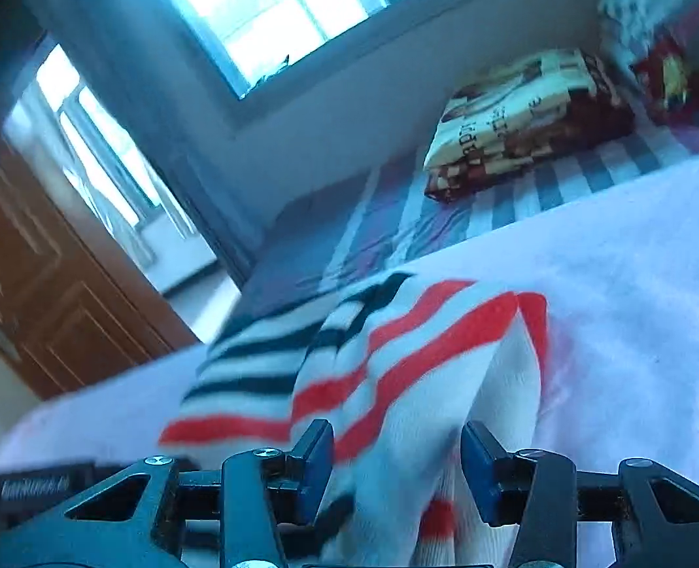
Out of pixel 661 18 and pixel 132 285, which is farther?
pixel 132 285

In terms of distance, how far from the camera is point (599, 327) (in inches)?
7.70

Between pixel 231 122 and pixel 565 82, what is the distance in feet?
4.42

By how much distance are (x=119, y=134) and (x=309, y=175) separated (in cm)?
273.3

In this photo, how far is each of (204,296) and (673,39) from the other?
131.07 inches

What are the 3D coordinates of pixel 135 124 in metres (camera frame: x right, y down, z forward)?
(-0.861, -0.639, 1.742)

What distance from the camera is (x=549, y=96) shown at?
932 mm

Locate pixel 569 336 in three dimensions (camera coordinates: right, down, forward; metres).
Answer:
(0.098, 0.023, 0.203)

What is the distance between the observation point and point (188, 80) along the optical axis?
178.8 centimetres

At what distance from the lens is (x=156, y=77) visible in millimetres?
1757

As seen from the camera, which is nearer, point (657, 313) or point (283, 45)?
point (657, 313)

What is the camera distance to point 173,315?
106.71 inches

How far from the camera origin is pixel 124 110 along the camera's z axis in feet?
5.61

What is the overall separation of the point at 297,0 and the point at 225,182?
0.81 meters

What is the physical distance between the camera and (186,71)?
177.2cm

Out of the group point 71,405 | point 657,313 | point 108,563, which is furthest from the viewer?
point 71,405

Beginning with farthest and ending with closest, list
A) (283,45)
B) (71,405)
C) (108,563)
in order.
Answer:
1. (283,45)
2. (71,405)
3. (108,563)

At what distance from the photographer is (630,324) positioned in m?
0.19

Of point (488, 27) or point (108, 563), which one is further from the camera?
point (488, 27)

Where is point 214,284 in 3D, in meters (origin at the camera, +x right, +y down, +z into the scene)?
(-1.034, -0.006, 3.656)

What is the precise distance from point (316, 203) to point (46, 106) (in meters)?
3.09

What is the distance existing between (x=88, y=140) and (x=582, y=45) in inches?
152.27

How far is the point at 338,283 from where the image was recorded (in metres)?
1.13
